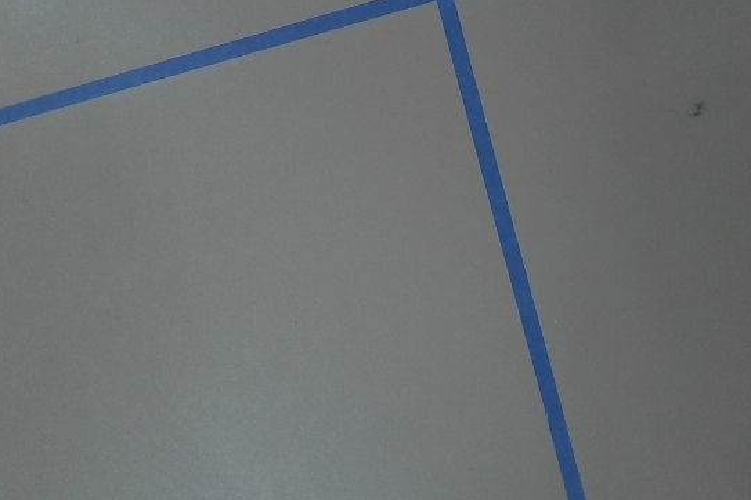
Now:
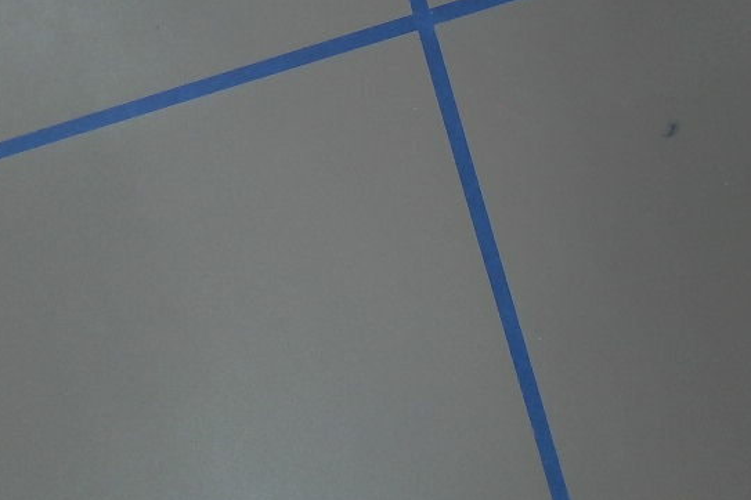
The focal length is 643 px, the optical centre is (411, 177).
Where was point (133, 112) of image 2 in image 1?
[139, 80]
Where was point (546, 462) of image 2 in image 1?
[559, 446]
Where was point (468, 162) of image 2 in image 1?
[486, 138]
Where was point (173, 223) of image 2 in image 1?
[179, 196]
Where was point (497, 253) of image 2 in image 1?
[513, 233]
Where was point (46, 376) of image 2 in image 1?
[45, 352]
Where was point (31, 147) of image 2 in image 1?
[31, 115]
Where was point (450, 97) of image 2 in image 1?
[468, 71]
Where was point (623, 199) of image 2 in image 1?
[644, 180]
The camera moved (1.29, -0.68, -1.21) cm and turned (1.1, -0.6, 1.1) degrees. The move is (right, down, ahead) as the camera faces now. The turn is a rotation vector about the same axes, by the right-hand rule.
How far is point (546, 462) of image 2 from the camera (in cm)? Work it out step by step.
In image 1: (559, 446)
Lens distortion: small
With the camera's turn undone = (559, 446) rotated by (-1.1, 0.6, -1.1) degrees = (573, 458)
Shift in x = 573 - 546 = 27 px
Pixels from centre = 573 - 411 = 162 px
Depth = (focal length * move right - pixels from centre * move ahead) / shift = (643 * 1.29 - 162 * (-1.21)) / 27 = (829.47 - (-196.02)) / 27 = 1025.49 / 27 = 38.0 cm
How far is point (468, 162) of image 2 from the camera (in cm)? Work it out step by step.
In image 1: (486, 138)
Lens distortion: small
With the camera's turn undone = (486, 138) rotated by (-1.1, 0.6, -1.1) degrees = (492, 149)
Shift in x = 492 - 468 = 24 px
Pixels from centre = 492 - 411 = 81 px
Depth = (focal length * move right - pixels from centre * move ahead) / shift = (643 * 1.29 - 81 * (-1.21)) / 24 = (829.47 - (-98.01)) / 24 = 927.48 / 24 = 38.6 cm
